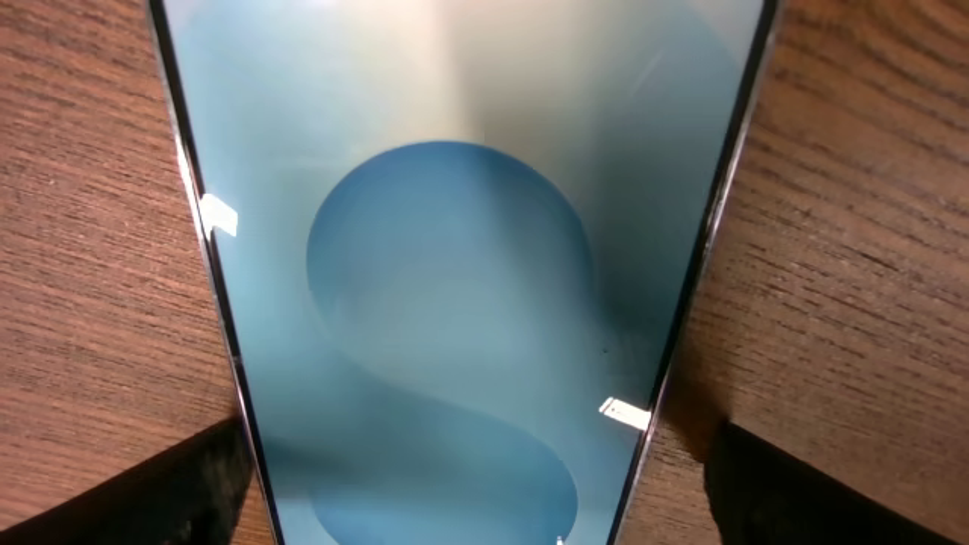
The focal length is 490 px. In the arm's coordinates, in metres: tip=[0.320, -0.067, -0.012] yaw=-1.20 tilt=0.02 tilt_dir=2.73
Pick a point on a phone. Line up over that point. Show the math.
Phone: at (459, 156)
Where the gripper would land: (480, 444)
Error right in the picture ≈ -0.004 m
Error up in the picture ≈ 0.057 m
Picture right, in the arm's axes = (cos(yaw), sin(yaw)) = (cos(-1.20), sin(-1.20)) = (0.362, -0.932)
Picture up, in the arm's axes = (-sin(yaw), cos(yaw)) = (0.932, 0.362)
Move = error right × picture right + error up × picture up = -0.004 × (0.362, -0.932) + 0.057 × (0.932, 0.362) = (0.052, 0.024) m
New position = tip + move = (0.320, -0.067) + (0.052, 0.024) = (0.372, -0.043) m
Distance to move = √(0.052² + 0.024²) = 0.057 m
Lined up before moving (within 0.02 m)? 0.057 ≥ 0.02, so no
